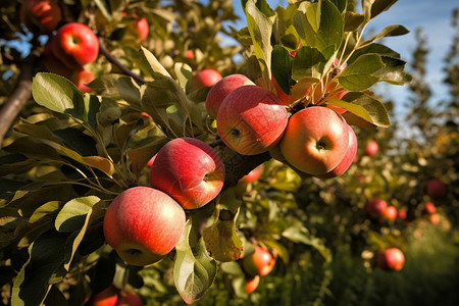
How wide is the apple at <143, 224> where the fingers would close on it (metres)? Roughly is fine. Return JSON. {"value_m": 0.08}
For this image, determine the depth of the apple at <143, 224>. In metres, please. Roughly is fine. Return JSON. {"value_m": 0.45}
